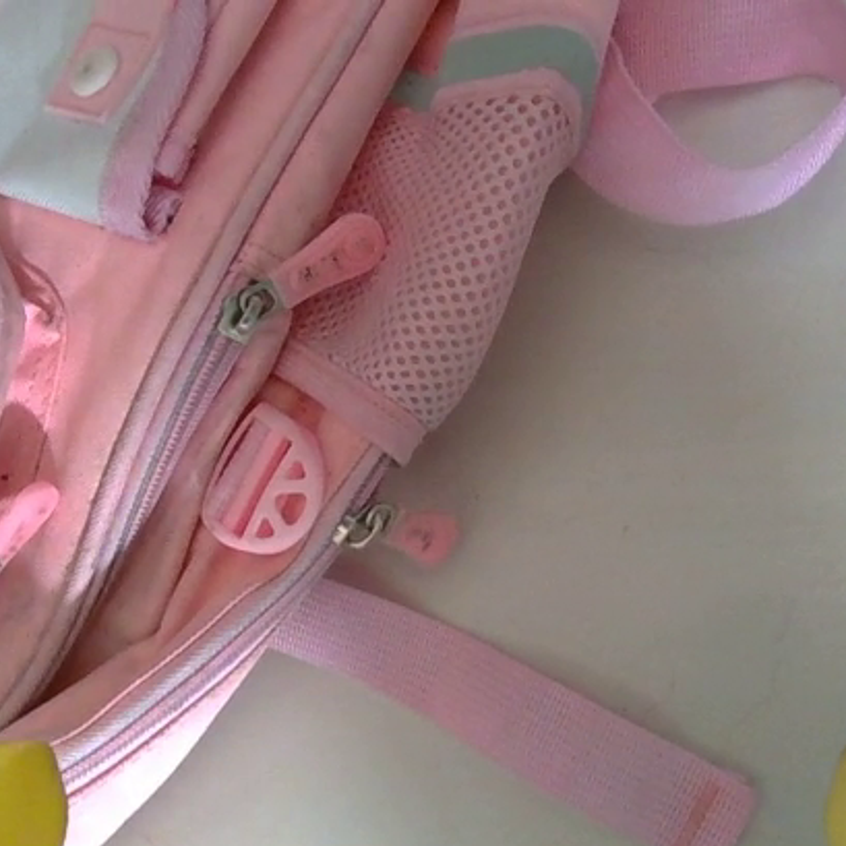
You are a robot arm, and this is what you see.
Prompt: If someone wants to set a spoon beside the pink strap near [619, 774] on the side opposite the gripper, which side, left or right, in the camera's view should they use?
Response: right

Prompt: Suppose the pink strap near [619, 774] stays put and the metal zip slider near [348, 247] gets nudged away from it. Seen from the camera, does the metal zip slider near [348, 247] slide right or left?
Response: left

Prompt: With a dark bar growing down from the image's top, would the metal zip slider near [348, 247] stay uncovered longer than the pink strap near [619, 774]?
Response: no

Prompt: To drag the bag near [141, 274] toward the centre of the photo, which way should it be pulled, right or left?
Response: right

